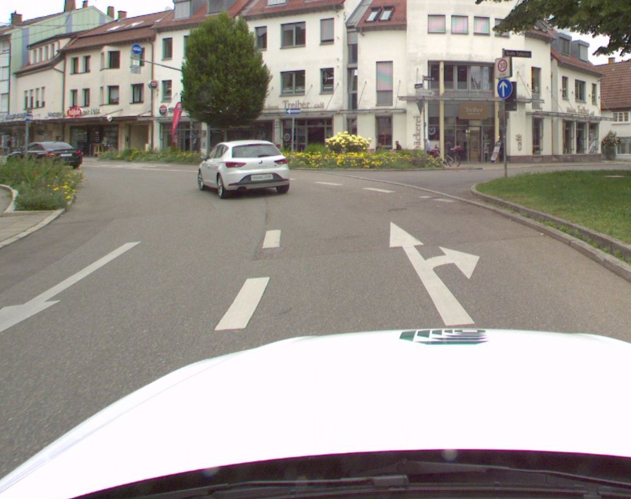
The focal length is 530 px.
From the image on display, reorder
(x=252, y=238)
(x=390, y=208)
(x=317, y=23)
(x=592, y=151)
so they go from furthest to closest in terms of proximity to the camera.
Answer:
(x=592, y=151)
(x=317, y=23)
(x=390, y=208)
(x=252, y=238)

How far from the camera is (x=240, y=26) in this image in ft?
101

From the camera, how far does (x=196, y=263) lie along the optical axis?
7378 mm

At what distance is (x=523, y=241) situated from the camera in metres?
6.97

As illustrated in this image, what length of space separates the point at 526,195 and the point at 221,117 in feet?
77.4

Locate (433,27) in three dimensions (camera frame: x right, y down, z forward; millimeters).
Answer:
(6947, -13023, 29568)

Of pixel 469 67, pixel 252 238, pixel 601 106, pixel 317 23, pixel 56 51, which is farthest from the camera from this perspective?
pixel 56 51

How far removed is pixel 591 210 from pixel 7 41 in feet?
205

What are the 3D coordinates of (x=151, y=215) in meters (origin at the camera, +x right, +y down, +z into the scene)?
(-3.30, -0.79, 12.17)

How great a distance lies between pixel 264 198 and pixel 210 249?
6.08 metres

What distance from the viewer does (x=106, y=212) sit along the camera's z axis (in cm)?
1339

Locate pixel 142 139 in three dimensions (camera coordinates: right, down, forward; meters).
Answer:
(-13.89, -9.16, 46.86)

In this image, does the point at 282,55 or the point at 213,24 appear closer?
the point at 213,24

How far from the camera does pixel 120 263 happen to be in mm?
7750

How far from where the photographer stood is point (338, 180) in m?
18.5

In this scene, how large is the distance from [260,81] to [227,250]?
84.0 ft

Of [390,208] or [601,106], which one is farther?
[601,106]

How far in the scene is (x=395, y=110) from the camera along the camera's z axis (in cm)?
3005

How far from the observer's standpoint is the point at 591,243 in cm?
621

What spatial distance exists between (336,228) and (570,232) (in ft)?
12.1

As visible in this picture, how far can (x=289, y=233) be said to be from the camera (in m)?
8.69

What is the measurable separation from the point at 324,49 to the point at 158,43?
15303mm

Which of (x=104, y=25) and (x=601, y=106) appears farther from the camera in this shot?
(x=104, y=25)
